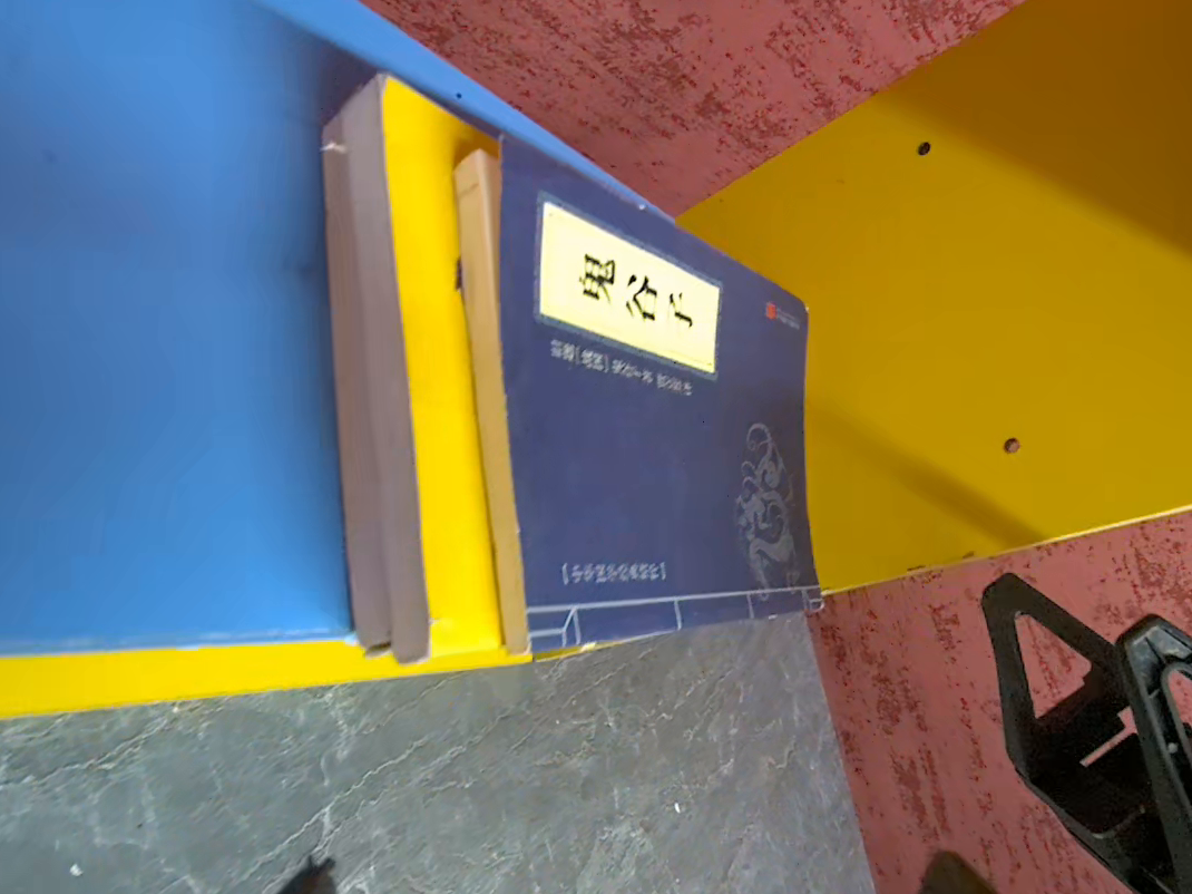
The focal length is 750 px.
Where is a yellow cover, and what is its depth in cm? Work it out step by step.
Location: (428, 137)
Edge pixels: (435, 105), (483, 650)
Apparent span = sqrt((483 - 435)^2 + (650 - 105)^2) = 547 px
Real span: about 14.3 cm
Depth = focal length * real span / apparent span = 750 * 14.3 / 547 = 19.6 cm
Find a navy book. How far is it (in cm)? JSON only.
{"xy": [643, 347], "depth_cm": 24.4}
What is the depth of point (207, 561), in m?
0.167
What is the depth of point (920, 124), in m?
0.330
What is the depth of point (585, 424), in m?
0.217
